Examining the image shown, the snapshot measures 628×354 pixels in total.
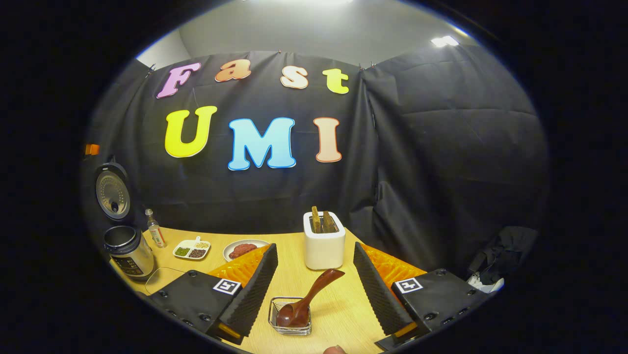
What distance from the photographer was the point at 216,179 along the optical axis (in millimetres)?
756

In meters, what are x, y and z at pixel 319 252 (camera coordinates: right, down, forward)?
(0.016, 0.244, 0.431)

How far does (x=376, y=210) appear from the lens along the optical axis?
1.01 meters

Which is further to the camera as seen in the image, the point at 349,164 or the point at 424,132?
the point at 349,164

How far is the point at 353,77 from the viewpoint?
1047mm

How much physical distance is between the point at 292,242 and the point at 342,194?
539mm

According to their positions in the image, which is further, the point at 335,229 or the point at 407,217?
the point at 407,217

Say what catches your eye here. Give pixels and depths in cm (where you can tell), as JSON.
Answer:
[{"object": "divided dish", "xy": [191, 249], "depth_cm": 45.2}, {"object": "wooden spoon", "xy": [306, 300], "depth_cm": 21.2}, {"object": "plate", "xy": [230, 250], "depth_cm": 52.2}, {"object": "bottle", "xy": [156, 228]}, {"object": "white chopstick holder", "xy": [324, 246], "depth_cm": 42.7}, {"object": "worktop", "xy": [338, 314]}]

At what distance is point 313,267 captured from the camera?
0.44m

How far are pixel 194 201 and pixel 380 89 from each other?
1522 millimetres

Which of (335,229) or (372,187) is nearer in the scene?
(335,229)

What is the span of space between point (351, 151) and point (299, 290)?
94.1 centimetres

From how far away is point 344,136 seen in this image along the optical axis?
102.4 cm

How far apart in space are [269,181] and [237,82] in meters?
0.77

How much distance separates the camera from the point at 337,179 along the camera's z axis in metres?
1.03

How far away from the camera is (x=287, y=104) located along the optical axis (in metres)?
0.88

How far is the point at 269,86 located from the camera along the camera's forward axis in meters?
0.82

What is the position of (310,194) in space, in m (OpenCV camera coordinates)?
(-0.025, 0.098, 0.963)
